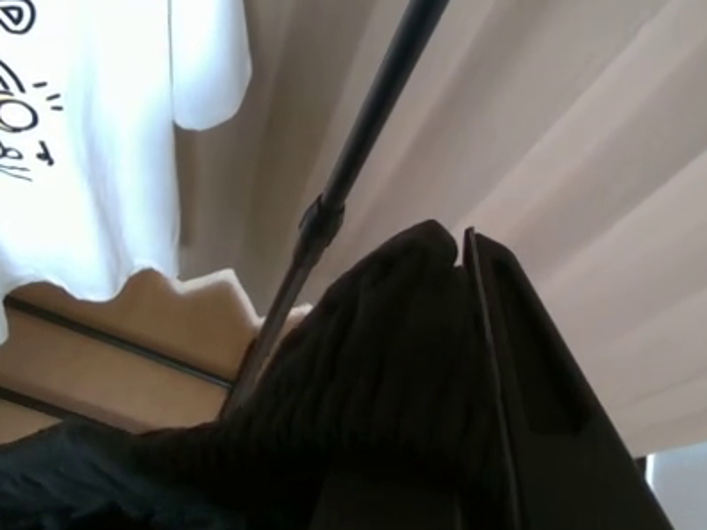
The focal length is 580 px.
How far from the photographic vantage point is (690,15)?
521mm

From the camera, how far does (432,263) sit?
4.47 inches

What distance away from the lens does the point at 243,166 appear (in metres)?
1.007

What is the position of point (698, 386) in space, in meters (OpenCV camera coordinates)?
(0.656, 0.230, 1.040)

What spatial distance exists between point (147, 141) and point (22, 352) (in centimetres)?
68.1

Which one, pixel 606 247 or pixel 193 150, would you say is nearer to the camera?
pixel 606 247

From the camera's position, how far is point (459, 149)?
2.536 feet

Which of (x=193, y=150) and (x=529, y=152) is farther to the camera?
(x=193, y=150)

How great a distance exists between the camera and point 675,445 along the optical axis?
4.161ft

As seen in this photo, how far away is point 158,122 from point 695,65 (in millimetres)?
571

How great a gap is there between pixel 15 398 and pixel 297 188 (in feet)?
2.209

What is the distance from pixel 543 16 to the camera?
0.584 meters

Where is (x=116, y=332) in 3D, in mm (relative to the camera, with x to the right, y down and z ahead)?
(-473, 139, 1232)

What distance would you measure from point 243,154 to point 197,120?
334 millimetres

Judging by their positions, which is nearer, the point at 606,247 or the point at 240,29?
the point at 240,29

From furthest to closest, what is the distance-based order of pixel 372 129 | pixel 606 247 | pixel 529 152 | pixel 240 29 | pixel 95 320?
pixel 95 320
pixel 606 247
pixel 529 152
pixel 240 29
pixel 372 129

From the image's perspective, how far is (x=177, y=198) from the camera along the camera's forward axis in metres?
0.831

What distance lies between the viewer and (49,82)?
0.558 metres

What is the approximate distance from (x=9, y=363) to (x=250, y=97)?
711 mm

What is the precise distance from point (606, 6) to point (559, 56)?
69 mm

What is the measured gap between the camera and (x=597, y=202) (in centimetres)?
74.8

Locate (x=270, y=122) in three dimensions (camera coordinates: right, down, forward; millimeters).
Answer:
(-118, -211, 886)

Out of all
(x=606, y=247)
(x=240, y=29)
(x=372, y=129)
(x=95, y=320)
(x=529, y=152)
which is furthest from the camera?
(x=95, y=320)
